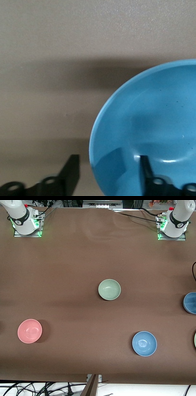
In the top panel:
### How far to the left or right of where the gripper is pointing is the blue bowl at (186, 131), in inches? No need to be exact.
Something like 3 inches to the right.

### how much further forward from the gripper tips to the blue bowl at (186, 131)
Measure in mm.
Around 9 millimeters forward.

